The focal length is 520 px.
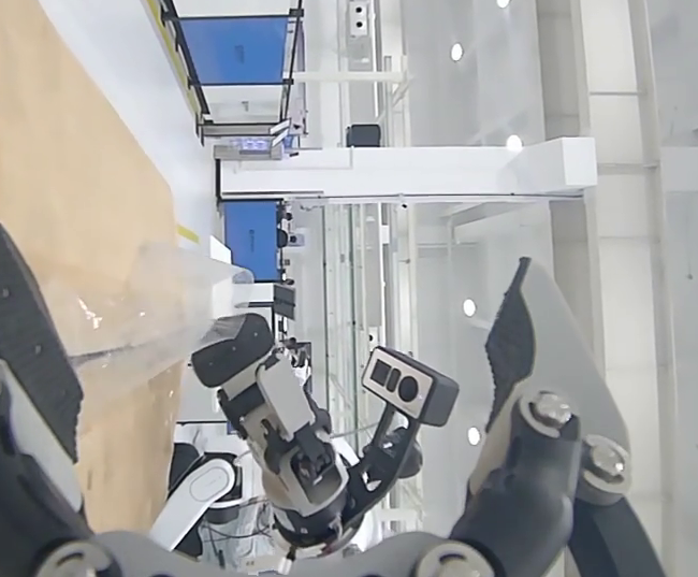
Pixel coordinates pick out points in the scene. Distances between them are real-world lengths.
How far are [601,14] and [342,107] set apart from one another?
3.05 meters

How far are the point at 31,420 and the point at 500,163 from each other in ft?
21.23

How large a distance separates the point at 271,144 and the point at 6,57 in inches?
257.27

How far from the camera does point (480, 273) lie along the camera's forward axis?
291.96 inches

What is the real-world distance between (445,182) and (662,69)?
7.723 ft

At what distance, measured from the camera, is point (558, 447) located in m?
0.08

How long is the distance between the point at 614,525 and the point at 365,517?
0.36m

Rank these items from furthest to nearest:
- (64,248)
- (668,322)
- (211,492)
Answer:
1. (668,322)
2. (211,492)
3. (64,248)

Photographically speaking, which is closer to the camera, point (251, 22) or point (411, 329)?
point (251, 22)

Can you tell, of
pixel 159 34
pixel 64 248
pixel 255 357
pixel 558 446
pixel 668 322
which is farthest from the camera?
pixel 668 322

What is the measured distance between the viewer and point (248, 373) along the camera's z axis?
0.36 m

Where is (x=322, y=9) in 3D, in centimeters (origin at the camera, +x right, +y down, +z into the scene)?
(-30.5, -358.0, 628.4)

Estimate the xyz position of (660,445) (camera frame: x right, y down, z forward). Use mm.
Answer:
(2982, 1504, 5463)

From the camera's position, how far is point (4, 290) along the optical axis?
0.287 ft

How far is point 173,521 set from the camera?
1911 millimetres

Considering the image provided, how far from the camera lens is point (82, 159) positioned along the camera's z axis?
0.624 feet

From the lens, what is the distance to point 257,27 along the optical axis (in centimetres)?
394.2

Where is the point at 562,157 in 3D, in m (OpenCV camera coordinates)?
(2.086, -1.299, 5.292)

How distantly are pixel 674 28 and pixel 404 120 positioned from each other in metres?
3.09

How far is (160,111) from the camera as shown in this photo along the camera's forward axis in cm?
368.4

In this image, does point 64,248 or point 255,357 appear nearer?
point 64,248

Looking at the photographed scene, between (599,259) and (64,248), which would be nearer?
(64,248)

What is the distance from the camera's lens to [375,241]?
24.709 feet
